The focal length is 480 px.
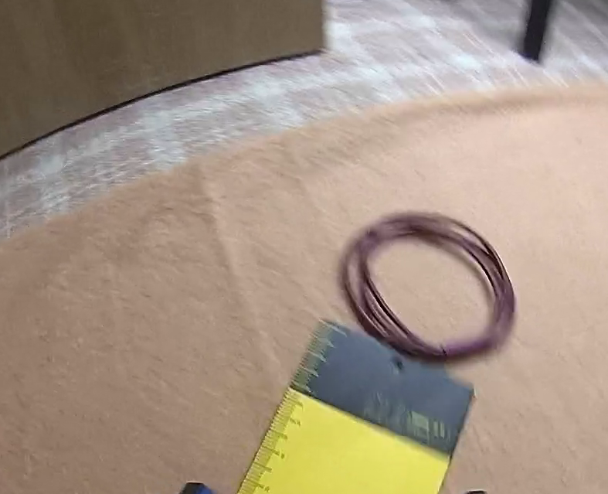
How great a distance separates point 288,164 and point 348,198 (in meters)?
0.025

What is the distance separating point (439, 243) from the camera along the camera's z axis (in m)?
0.149

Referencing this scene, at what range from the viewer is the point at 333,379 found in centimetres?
12.3

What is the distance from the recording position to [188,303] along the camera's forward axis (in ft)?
0.449

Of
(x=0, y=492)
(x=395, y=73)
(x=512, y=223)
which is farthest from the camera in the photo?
(x=395, y=73)

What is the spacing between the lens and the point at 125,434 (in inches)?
4.56

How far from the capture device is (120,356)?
128mm

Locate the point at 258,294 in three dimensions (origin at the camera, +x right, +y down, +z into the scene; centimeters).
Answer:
(-1.3, 1.4, 13.8)

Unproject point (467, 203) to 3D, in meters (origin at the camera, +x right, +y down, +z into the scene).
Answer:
(0.056, -0.017, 0.159)

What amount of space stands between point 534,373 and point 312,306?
70mm

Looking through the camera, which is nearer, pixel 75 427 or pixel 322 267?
pixel 75 427

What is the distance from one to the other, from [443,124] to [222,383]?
129mm

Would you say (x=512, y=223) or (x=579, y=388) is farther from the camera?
(x=512, y=223)

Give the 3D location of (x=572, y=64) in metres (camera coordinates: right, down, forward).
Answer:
(0.143, -0.112, 0.224)

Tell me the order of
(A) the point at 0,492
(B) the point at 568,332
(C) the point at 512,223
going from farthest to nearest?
(C) the point at 512,223
(B) the point at 568,332
(A) the point at 0,492

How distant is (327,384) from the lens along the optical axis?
122 millimetres

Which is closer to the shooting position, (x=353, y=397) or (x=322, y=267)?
(x=353, y=397)

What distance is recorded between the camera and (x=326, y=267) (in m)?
0.143

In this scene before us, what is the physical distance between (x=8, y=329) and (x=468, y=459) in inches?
5.81

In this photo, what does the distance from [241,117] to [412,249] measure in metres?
0.085

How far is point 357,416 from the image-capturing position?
0.118 meters

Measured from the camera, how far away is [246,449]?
0.114 meters

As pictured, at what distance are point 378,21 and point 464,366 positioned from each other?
18.3 cm
